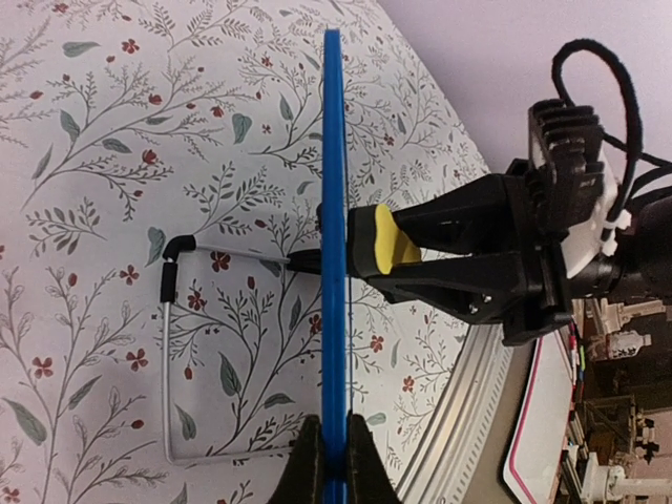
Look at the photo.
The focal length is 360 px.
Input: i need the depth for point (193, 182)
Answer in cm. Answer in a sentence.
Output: It's about 25.3 cm away.
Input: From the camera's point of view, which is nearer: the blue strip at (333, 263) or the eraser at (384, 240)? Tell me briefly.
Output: Closer: the blue strip
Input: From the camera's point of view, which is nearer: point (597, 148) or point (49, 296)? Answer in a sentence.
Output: Point (597, 148) is the nearer one.
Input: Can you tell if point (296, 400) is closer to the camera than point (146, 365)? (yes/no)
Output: no
